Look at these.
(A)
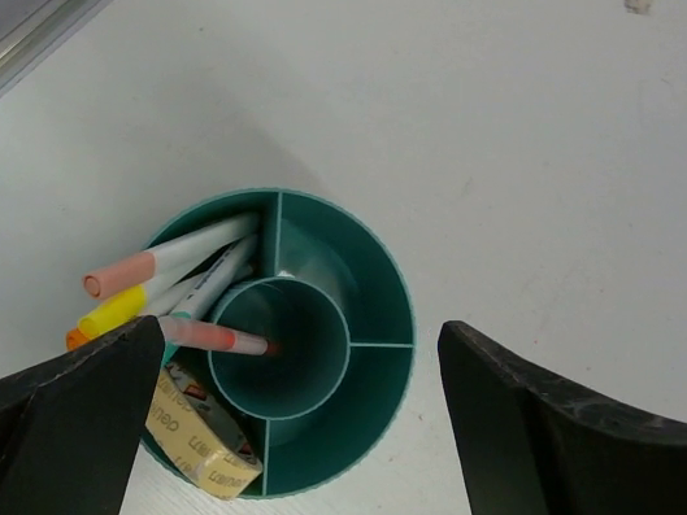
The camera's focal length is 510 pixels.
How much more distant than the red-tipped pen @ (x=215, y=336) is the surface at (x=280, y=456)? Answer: 6.9 centimetres.
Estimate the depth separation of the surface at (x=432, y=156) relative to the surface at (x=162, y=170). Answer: 5.6 centimetres.
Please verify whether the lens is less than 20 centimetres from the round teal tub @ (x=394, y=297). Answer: No.
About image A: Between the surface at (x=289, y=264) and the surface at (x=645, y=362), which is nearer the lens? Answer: The surface at (x=289, y=264).
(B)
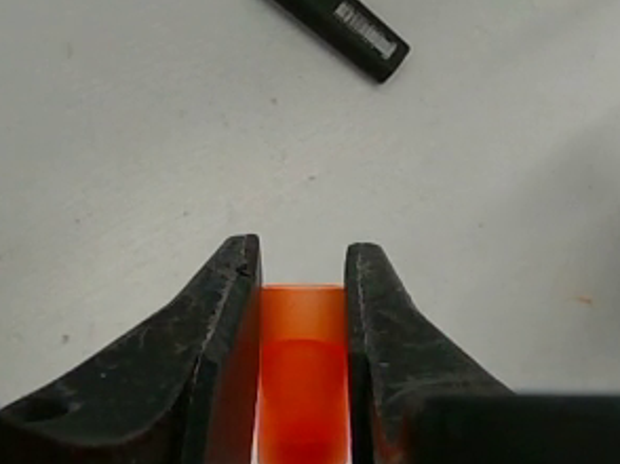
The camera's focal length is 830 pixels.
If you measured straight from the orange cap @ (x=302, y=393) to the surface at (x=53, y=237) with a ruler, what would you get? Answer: 23.5 centimetres.
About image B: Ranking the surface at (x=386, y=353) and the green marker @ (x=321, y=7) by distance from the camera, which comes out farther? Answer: The green marker @ (x=321, y=7).
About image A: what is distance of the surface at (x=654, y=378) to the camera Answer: 42.3 centimetres.
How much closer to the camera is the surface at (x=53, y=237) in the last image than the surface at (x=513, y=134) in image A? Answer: 7.1 centimetres.
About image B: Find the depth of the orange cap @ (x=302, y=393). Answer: 11.7 centimetres.
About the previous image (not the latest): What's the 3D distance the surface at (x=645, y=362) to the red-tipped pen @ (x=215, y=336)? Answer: 37.0 centimetres.
